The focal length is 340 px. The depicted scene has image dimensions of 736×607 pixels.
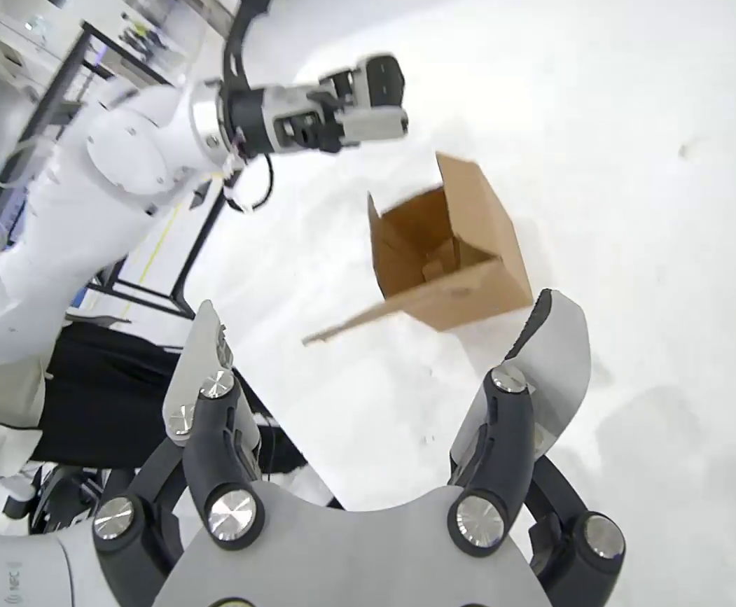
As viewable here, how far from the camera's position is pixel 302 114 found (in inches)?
10.03

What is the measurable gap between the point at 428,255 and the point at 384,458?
182 mm

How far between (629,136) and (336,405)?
34.0 cm

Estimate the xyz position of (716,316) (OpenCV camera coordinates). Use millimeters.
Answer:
(196, 8, 175)

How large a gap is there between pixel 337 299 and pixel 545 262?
224 millimetres

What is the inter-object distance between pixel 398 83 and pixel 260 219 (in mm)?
365

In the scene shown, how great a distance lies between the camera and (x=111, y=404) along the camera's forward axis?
0.70 metres

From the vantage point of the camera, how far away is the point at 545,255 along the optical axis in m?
0.25

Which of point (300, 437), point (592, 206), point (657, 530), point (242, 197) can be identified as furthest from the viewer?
point (242, 197)

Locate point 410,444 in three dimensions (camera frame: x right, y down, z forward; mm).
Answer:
(32, 115, 276)

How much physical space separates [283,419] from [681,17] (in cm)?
52.7

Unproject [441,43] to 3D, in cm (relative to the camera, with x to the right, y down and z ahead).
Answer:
(9.2, -33.6, 40.8)

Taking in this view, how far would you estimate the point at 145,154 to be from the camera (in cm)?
28.0

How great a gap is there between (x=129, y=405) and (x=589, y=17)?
98.2 centimetres

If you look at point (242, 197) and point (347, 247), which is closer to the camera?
point (347, 247)

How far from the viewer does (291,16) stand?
290.5cm

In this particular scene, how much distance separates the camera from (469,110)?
1.130 feet

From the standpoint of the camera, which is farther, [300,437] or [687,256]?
[300,437]

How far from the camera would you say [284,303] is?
0.46 metres

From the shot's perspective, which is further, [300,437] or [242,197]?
[242,197]

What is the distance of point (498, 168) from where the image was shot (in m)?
0.30

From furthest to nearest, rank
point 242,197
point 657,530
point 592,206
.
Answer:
point 242,197
point 592,206
point 657,530

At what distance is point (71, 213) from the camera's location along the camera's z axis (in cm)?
30.2
